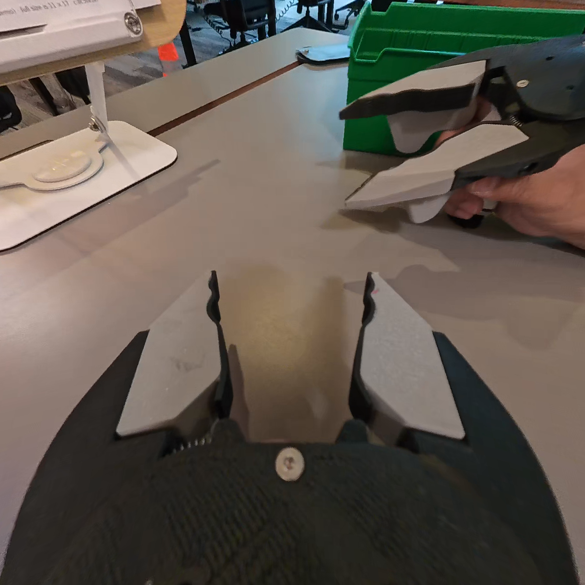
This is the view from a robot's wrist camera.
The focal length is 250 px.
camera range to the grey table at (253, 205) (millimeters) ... 268
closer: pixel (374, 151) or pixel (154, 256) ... pixel (154, 256)
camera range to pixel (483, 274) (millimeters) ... 217
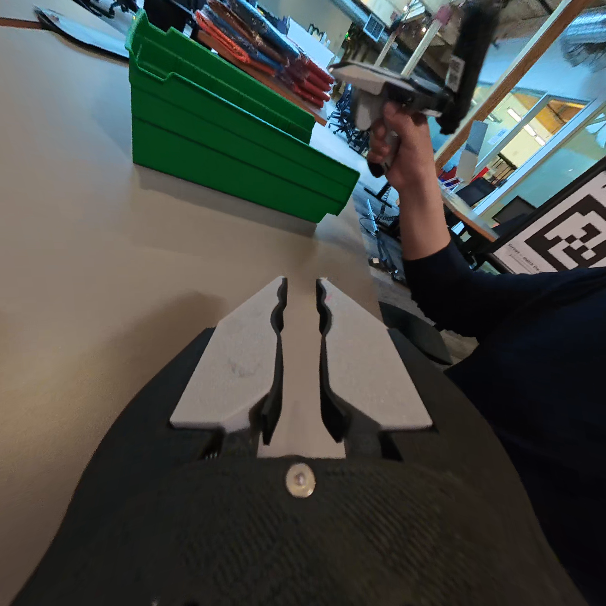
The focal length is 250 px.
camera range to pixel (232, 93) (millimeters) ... 409
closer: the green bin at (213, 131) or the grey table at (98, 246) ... grey table
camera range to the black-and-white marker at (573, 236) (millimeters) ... 636
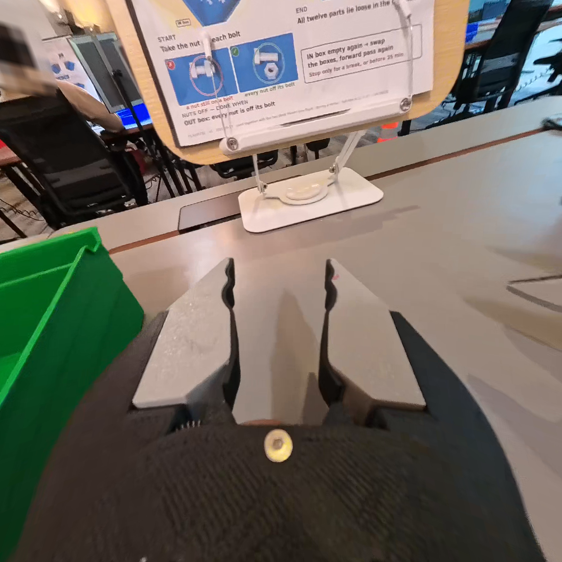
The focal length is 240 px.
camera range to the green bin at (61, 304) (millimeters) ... 144
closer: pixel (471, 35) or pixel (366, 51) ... pixel (366, 51)
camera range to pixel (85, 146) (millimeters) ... 1498
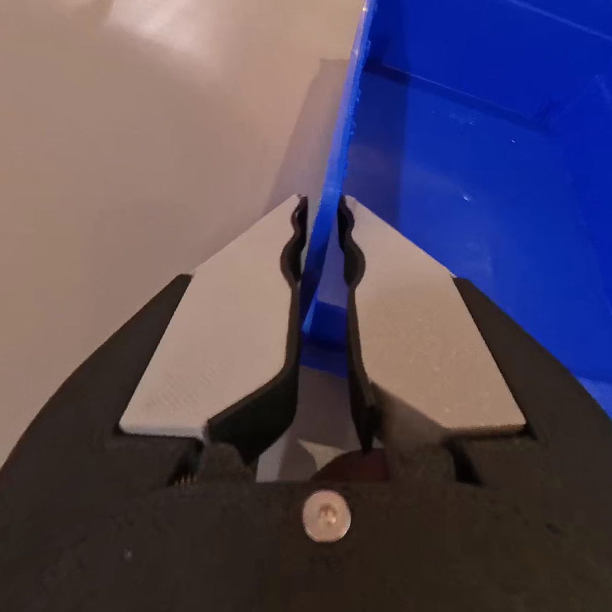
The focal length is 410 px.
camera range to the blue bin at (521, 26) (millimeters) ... 270
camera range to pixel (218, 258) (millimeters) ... 101
